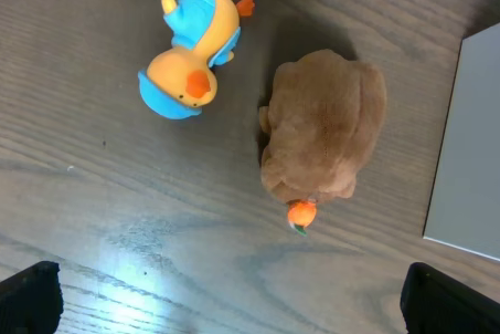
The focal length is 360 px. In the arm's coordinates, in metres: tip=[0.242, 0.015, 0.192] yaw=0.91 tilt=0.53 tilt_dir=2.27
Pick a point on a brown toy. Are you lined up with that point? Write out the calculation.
Brown toy: pixel (320, 117)
Spot straight below the gripper: (196, 211)
Offset right in the image ≈ 0.074 m
Offset up in the image ≈ 0.065 m
Image right, in the arm's axes = (cos(yaw), sin(yaw)) = (cos(0.91), sin(0.91)) = (0.614, 0.790)
Image up, in the arm's axes = (-sin(yaw), cos(yaw)) = (-0.790, 0.614)
Move = offset right · image right + offset up · image up = 0.074 · (0.614, 0.790) + 0.065 · (-0.790, 0.614) = (-0.006, 0.098) m
Target = tip + move = (0.242, 0.015) + (-0.006, 0.098) = (0.236, 0.113) m
Distance to move = √((-0.006)² + 0.098²) = 0.098 m
Lined up (within 0.02 m)? 0.098 ≥ 0.02, so no
